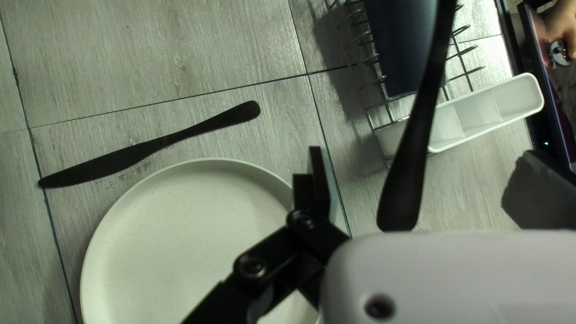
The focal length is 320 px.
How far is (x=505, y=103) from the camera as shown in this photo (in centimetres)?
34.7

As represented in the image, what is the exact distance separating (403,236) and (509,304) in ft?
0.08

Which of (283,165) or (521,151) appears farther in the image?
(521,151)

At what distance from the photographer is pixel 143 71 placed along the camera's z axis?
14.01 inches

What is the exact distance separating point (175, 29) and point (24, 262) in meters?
0.29

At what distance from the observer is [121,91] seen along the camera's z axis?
35.0 centimetres

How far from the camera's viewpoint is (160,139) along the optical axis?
356mm

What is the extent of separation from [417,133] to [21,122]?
1.227ft

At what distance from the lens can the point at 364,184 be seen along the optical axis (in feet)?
1.34

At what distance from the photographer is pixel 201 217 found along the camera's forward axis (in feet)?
1.17

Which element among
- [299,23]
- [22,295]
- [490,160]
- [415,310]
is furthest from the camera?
[490,160]

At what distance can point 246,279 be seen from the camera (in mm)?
92

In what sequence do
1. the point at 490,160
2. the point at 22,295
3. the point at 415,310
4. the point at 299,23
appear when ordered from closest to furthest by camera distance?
1. the point at 415,310
2. the point at 22,295
3. the point at 299,23
4. the point at 490,160

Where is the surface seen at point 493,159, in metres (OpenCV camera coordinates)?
(0.290, -0.004, 0.452)

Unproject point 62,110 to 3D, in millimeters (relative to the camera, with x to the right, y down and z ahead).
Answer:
(-232, -53, 335)

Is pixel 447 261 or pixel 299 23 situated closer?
pixel 447 261

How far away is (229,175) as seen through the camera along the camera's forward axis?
362 millimetres

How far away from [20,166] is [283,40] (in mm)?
313

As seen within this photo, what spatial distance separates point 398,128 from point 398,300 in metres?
0.35

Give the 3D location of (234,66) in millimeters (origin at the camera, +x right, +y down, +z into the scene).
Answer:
(-60, -112, 379)

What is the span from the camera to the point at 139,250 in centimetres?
33.9

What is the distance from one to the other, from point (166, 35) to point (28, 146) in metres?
0.18
